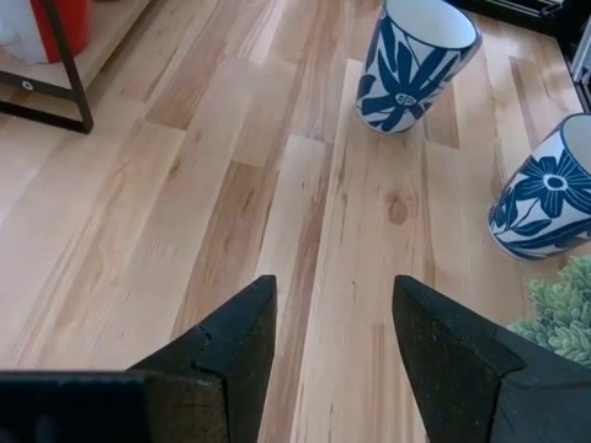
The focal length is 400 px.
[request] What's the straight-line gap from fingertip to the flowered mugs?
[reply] About 246mm.
